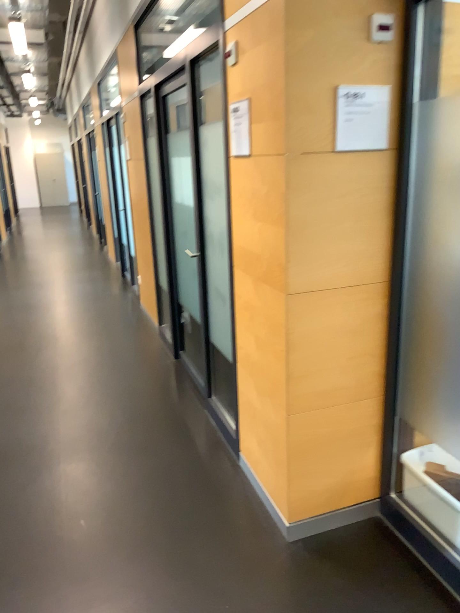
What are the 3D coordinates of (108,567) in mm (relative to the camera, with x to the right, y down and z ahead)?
(-484, 1069, 2031)

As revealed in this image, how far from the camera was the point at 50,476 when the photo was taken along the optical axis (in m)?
2.62

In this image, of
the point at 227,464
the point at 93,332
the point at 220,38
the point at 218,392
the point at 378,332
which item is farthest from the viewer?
the point at 93,332

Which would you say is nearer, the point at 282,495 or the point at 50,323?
the point at 282,495

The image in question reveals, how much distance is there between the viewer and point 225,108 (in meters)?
2.27

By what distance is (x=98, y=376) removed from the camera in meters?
3.80

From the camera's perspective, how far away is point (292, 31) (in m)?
1.65

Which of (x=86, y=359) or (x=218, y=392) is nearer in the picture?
(x=218, y=392)

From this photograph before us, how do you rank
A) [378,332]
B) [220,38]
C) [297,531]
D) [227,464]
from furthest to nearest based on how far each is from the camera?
1. [227,464]
2. [220,38]
3. [297,531]
4. [378,332]

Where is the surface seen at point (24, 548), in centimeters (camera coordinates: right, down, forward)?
(-86, 105, 214)

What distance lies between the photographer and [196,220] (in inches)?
124

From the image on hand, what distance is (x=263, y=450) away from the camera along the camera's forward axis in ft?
7.73

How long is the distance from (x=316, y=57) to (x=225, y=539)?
1.90m

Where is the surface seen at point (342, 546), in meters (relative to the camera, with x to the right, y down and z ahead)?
(0.47, 1.02, 2.10)

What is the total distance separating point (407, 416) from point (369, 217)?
0.93 meters

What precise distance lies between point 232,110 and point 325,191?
2.26ft

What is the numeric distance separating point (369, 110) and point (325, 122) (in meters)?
0.17

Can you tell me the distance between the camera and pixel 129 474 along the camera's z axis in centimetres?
262

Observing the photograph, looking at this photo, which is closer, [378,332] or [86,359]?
[378,332]

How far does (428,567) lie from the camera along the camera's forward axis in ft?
6.38

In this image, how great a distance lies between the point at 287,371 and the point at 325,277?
0.41 m

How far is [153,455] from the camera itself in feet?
9.13

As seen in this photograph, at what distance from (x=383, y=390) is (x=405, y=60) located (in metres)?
1.26
